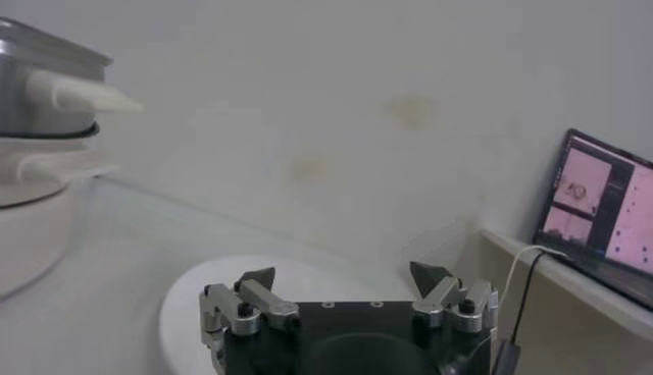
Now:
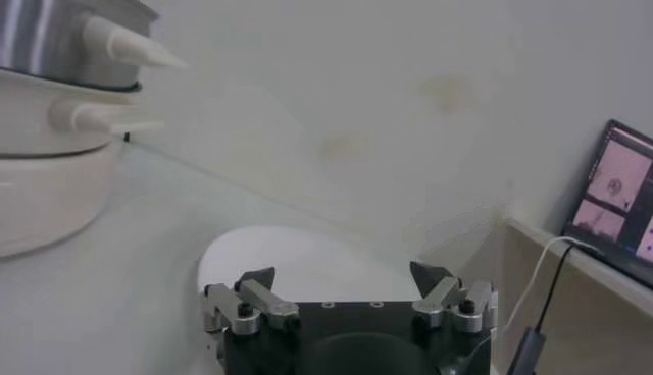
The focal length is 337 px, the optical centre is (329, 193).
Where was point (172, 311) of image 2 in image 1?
[134, 354]
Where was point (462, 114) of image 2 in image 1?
[429, 131]
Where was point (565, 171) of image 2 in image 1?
[532, 180]
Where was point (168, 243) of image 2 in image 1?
[134, 281]
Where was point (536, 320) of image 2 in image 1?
[511, 331]
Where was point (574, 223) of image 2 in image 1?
[544, 230]
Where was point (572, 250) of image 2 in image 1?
[542, 258]
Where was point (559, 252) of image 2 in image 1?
[529, 261]
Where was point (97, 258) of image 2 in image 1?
[56, 304]
